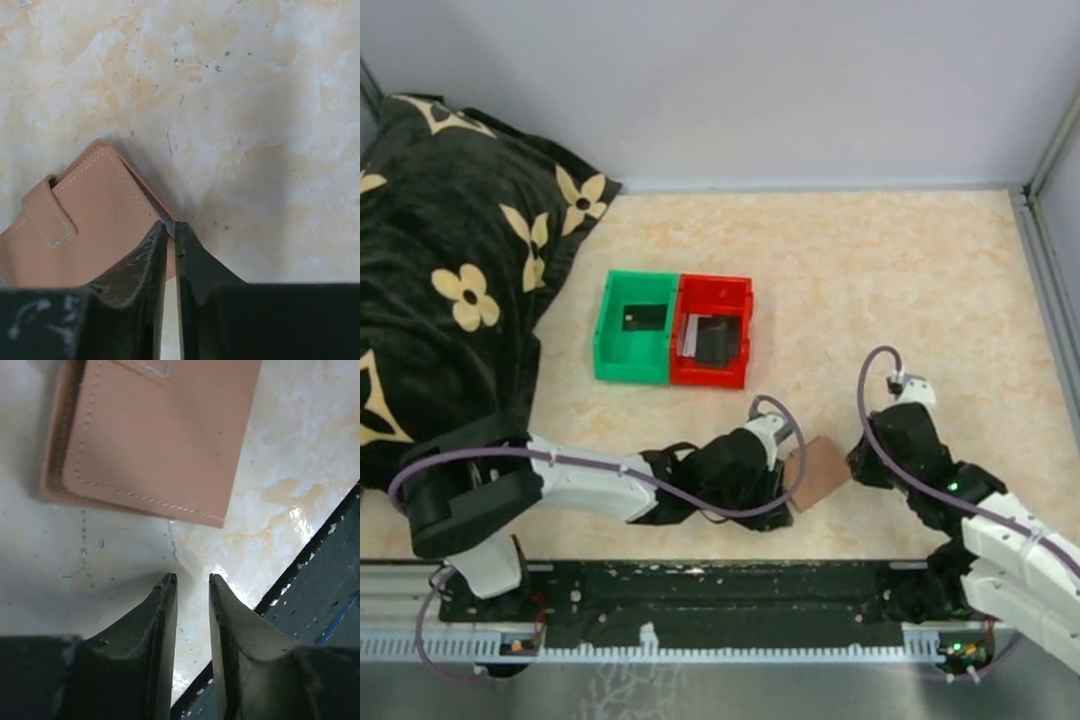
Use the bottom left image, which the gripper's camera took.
Looking at the gripper, is the card holder @ [154, 435] off to its left or its right?
Answer: left
Quick one: depth of the card holder @ [154, 435]?
Answer: 113 mm
